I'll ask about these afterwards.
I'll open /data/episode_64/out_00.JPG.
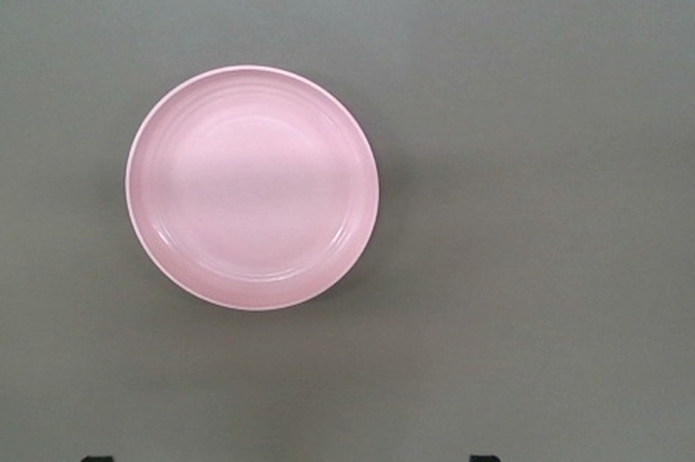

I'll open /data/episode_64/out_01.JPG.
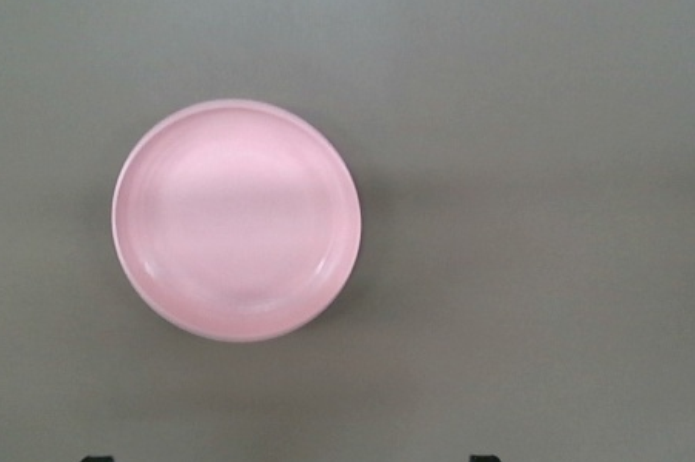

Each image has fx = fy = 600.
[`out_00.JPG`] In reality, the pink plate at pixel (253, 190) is 19.8 centimetres wide.
